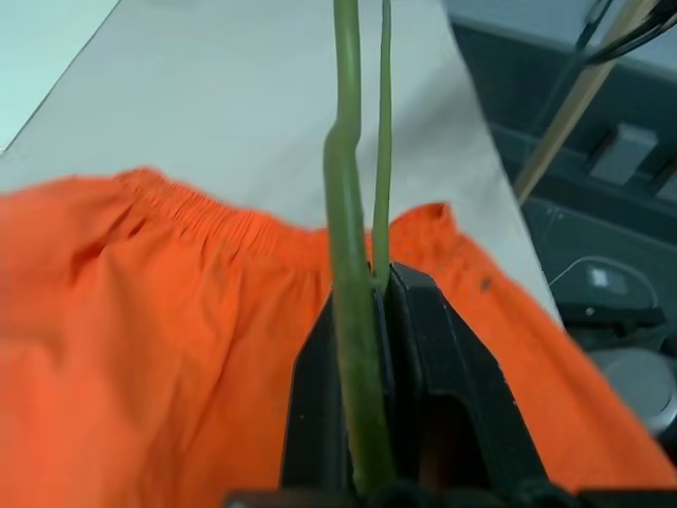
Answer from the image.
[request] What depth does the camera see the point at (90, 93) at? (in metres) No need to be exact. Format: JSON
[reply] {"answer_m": 0.36}
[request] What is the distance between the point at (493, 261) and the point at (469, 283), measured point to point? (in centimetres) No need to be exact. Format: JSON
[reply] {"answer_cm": 3}
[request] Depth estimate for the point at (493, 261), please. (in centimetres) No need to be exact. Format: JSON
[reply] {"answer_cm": 27}
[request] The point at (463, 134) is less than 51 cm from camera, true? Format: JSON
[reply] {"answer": true}
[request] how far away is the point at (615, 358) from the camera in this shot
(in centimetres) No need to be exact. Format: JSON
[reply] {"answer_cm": 39}
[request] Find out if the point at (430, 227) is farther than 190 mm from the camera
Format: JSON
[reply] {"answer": true}
